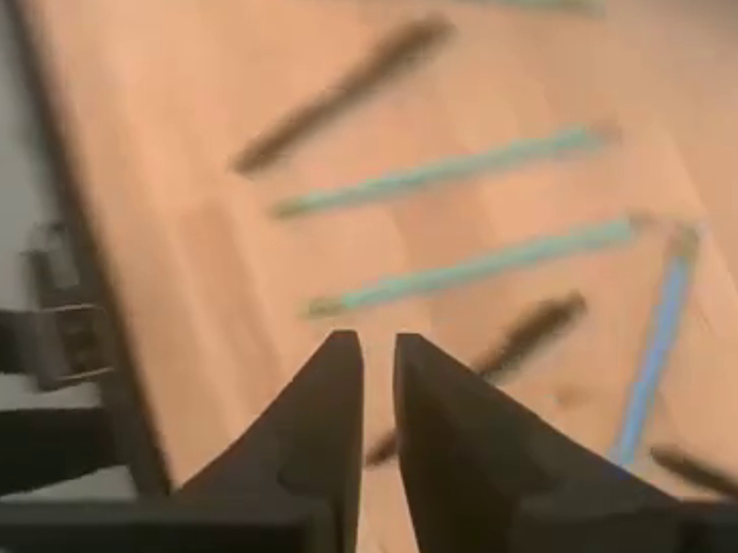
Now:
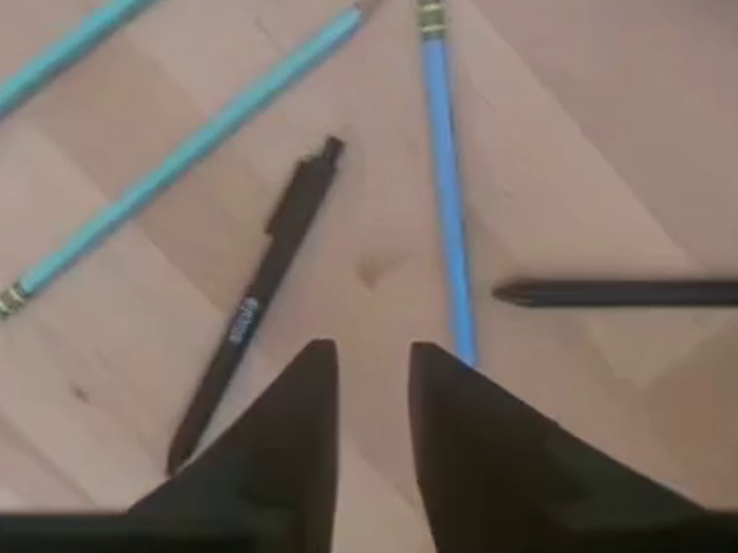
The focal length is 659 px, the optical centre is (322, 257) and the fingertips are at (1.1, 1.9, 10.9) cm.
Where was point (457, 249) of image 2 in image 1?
[637, 411]
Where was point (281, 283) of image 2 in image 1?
[499, 377]
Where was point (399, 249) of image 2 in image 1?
[594, 393]
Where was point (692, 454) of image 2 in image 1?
out of view
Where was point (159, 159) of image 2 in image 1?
[454, 263]
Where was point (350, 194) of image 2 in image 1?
[575, 343]
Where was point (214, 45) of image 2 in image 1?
[524, 208]
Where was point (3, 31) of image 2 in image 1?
[395, 149]
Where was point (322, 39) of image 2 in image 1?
[597, 231]
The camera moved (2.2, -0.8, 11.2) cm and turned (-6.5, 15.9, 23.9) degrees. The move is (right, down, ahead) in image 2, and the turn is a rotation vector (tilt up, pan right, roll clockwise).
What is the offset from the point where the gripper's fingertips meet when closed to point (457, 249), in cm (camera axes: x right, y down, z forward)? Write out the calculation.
In image 1: (637, 411)
Lens distortion: small, but the shift is too small to rely on once the turn is undone
Depth by eye: about 24.1 cm
Right of the camera = (x - centre x) * depth / focal length = (457 - 322) * 24.1 / 659 = 4.9 cm
Down from the camera = (y - centre y) * depth / focal length = (249 - 257) * 24.1 / 659 = -0.3 cm
From the fingertips = (right, down, depth) - fingertips = (4.9, -0.3, 24.1) - (1.1, 1.9, 10.9) = (3.8, -2.2, 13.2) cm
Is that point where the fingertips would close? no
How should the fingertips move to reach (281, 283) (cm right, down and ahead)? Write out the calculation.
In image 1: (499, 377)
Lens distortion: small
With the camera's turn undone = (499, 377) rotated by (6.5, -15.9, -23.9) degrees = (333, 258)
Shift in x = 333 - 281 = 52 px
Pixels from centre = 333 - 322 = 11 px
Depth = (focal length * move right - pixels from centre * move ahead) / shift = (659 * 2.2 - 11 * 11.2) / 52 = (1449.8 - 123.2) / 52 = 1326.6 / 52 = 25.5 cm
Right of the camera = (x - centre x) * depth / focal length = (281 - 322) * 25.5 / 659 = -1.6 cm
Down from the camera = (y - centre y) * depth / focal length = (283 - 257) * 25.5 / 659 = 1.0 cm
From the fingertips = (right, down, depth) - fingertips = (-1.6, 1.0, 25.5) - (1.1, 1.9, 10.9) = (-2.7, -0.9, 14.6) cm
Is that point where the fingertips would close? no
